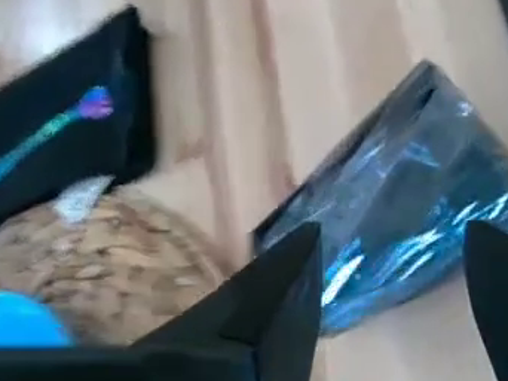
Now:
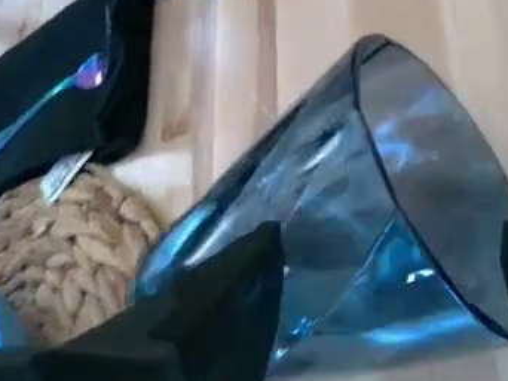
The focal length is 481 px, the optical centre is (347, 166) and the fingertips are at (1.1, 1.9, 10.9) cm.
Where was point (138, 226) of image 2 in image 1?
[171, 234]
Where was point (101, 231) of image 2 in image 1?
[135, 241]
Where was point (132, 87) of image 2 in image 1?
[144, 115]
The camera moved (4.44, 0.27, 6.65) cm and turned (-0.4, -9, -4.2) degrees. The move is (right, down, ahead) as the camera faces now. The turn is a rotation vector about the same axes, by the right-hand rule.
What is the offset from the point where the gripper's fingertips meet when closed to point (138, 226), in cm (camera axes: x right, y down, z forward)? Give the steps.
In image 1: (171, 234)
Lens distortion: small
Without the rotation = (171, 234) rotated by (0.4, 9, 4.2) degrees = (249, 218)
Disparity in x = 249 - 138 = 111 px
Pixels from centre = 249 - 347 = -98 px
Depth = (focal length · move right - pixels from centre · move ahead) / disparity = (481 · 4.44 - (-98) · 6.65) / 111 = (2135.64 - (-651.7)) / 111 = 2787.34 / 111 = 25.1 cm
Right of the camera = (x - centre x) · depth / focal length = (138 - 347) · 25.1 / 481 = -10.9 cm
Down from the camera = (y - centre y) · depth / focal length = (226 - 166) · 25.1 / 481 = 3.1 cm
Offset = (right, down, depth) - fingertips = (-10.9, 3.1, 25.1) - (1.1, 1.9, 10.9) = (-12.0, 1.2, 14.2) cm
Is that point where the fingertips would close? no
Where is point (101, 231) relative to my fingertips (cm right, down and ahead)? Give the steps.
In image 1: (135, 241)
Lens distortion: small
Without the rotation = (135, 241) rotated by (0.4, 9, 4.2) degrees = (216, 221)
Disparity in x = 216 - 101 = 115 px
Pixels from centre = 216 - 347 = -131 px
Depth = (focal length · move right - pixels from centre · move ahead) / disparity = (481 · 4.44 - (-131) · 6.65) / 115 = (2135.64 - (-871.15)) / 115 = 3006.79 / 115 = 26.1 cm
Right of the camera = (x - centre x) · depth / focal length = (101 - 347) · 26.1 / 481 = -13.3 cm
Down from the camera = (y - centre y) · depth / focal length = (231 - 166) · 26.1 / 481 = 3.5 cm
Offset = (right, down, depth) - fingertips = (-13.3, 3.5, 26.1) - (1.1, 1.9, 10.9) = (-14.4, 1.6, 15.2) cm
Is that point where the fingertips would close? no
